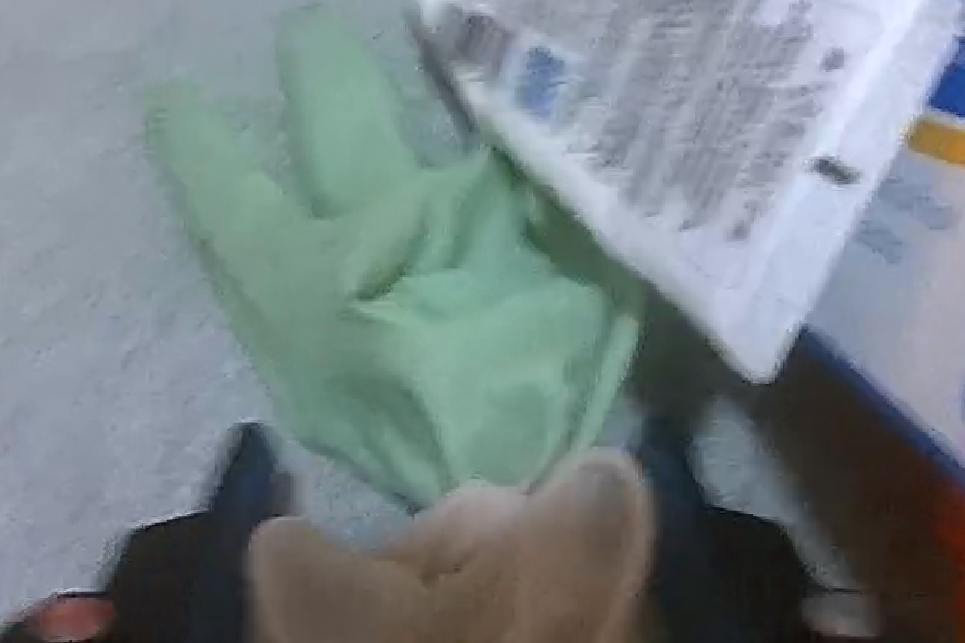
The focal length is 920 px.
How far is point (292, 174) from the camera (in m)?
0.178
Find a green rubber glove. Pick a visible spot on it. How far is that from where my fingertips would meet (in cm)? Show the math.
Where the fingertips would meet: at (462, 460), depth ≈ 12.9 cm
Green rubber glove: at (433, 323), depth ≈ 13.2 cm
Forward = object depth - fingertip depth = 13.2 - 12.9 = 0.3 cm
Right of the fingertips ≈ -0.4 cm
Down from the fingertips ≈ -2.0 cm
Total distance = √(forward² + right² + down²) = √(0.3² + (-0.4)² + (-2.0)²) = 2.1 cm
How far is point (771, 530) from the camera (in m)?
0.091
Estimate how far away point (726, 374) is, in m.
0.136
